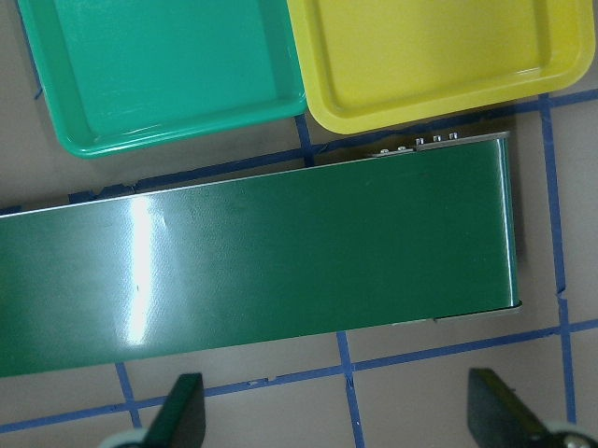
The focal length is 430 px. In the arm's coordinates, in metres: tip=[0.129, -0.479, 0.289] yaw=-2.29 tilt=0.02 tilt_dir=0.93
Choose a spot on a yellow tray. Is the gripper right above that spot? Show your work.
Yellow tray: at (385, 63)
Where the gripper would land: (319, 260)
Error right in the picture ~ 0.069 m
Error up in the picture ~ 0.181 m
Picture right, in the arm's axes = (cos(yaw), sin(yaw)) = (cos(-2.29), sin(-2.29)) = (-0.659, -0.752)
Picture up, in the arm's axes = (-sin(yaw), cos(yaw)) = (0.752, -0.659)
Move = error right * picture right + error up * picture up = 0.069 * (-0.659, -0.752) + 0.181 * (0.752, -0.659) = (0.091, -0.171) m
Target = tip + move = (0.129, -0.479) + (0.091, -0.171) = (0.220, -0.650) m
Distance to move = sqrt(0.091**2 + (-0.171)**2) = 0.194 m
Lined up (within 0.02 m)? 0.194 >= 0.02, so no
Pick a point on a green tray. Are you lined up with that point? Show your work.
Green tray: at (137, 74)
Where the gripper would land: (319, 260)
Error right in the picture ~ -0.172 m
Error up in the picture ~ 0.178 m
Picture right, in the arm's axes = (cos(yaw), sin(yaw)) = (cos(-2.29), sin(-2.29)) = (-0.659, -0.752)
Picture up, in the arm's axes = (-sin(yaw), cos(yaw)) = (0.752, -0.659)
Move = error right * picture right + error up * picture up = -0.172 * (-0.659, -0.752) + 0.178 * (0.752, -0.659) = (0.247, 0.012) m
Target = tip + move = (0.129, -0.479) + (0.247, 0.012) = (0.376, -0.467) m
Distance to move = sqrt(0.247**2 + 0.012**2) = 0.247 m
Lined up (within 0.02 m)? 0.247 >= 0.02, so no
